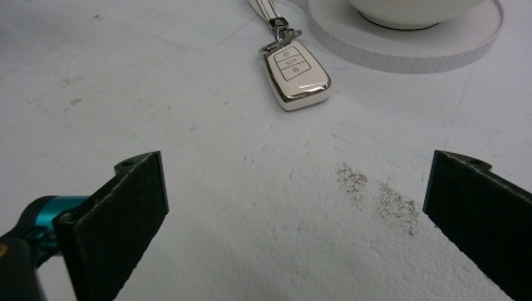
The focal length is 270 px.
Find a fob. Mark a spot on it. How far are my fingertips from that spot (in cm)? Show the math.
Where the fingertips would meet: pixel (287, 166), depth ≈ 11.2 cm
Fob: pixel (297, 77), depth ≈ 19.7 cm
Ahead = object depth - fingertip depth = 19.7 - 11.2 = 8.5 cm
Right of the fingertips ≈ 1.5 cm
Down from the fingertips ≈ -5.9 cm
Total distance = sqrt(ahead^2 + right^2 + down^2) = sqrt(8.5^2 + 1.5^2 + (-5.9)^2) = 10.5 cm
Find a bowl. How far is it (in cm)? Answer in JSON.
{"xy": [405, 15], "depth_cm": 20.4}
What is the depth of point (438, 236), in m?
0.140
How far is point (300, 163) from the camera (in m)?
0.172
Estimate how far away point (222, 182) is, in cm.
16.8
